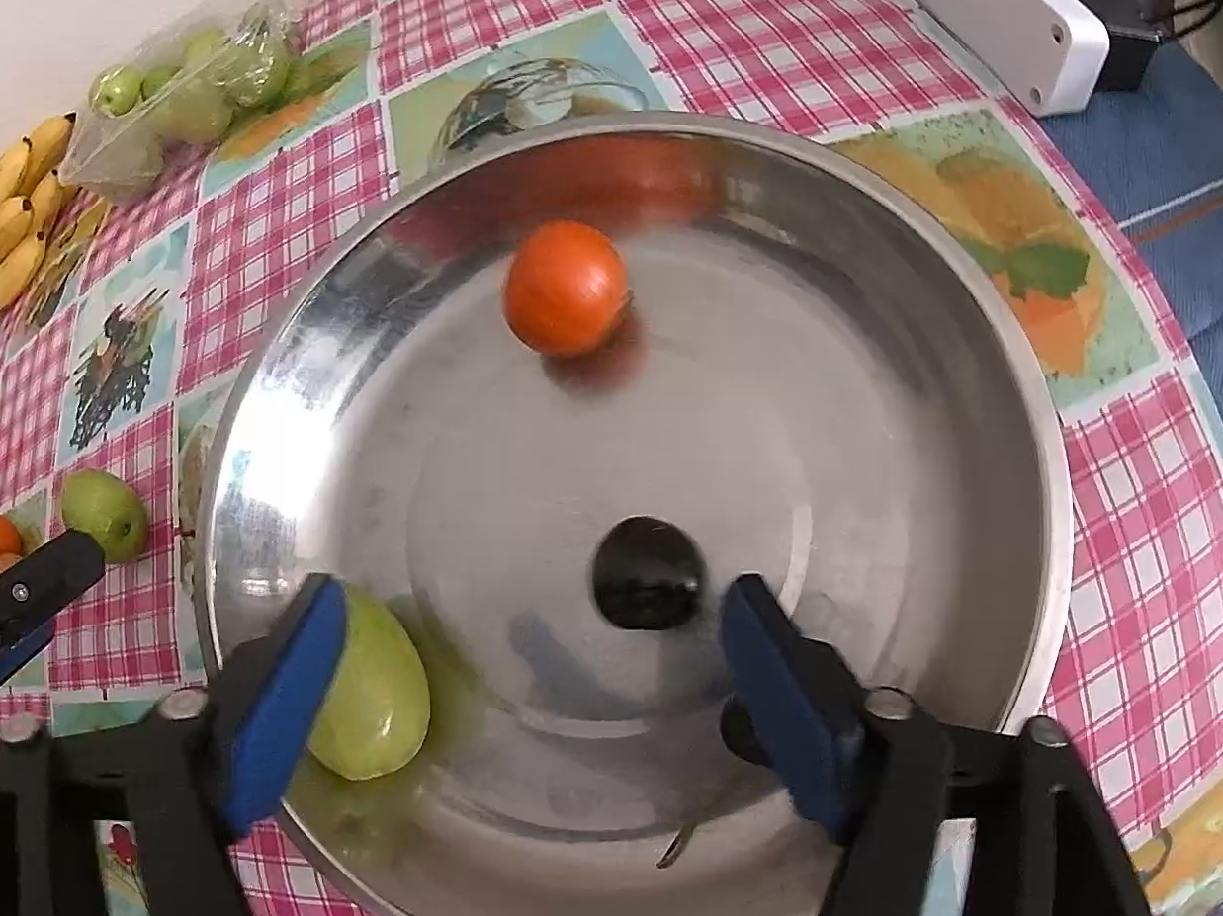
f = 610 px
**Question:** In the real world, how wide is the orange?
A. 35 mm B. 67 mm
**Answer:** A. 35 mm

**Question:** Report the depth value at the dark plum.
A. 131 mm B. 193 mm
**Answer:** A. 131 mm

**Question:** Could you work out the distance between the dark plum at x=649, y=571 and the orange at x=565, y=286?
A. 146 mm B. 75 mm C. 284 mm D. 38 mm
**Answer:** B. 75 mm

